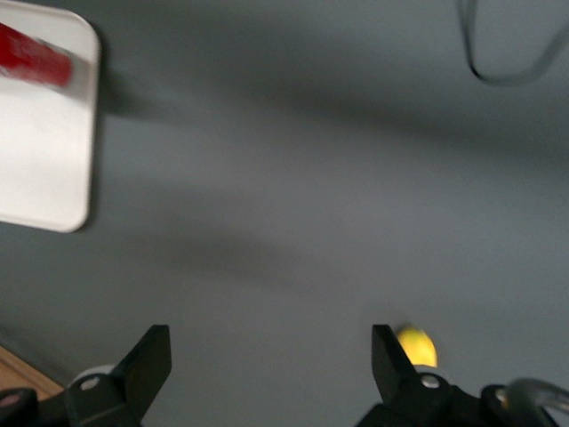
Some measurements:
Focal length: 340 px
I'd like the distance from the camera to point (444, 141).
roughly 421 millimeters
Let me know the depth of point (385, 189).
roughly 433 millimeters
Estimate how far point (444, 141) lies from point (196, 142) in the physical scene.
roughly 309 millimeters
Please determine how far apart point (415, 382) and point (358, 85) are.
roughly 380 millimeters
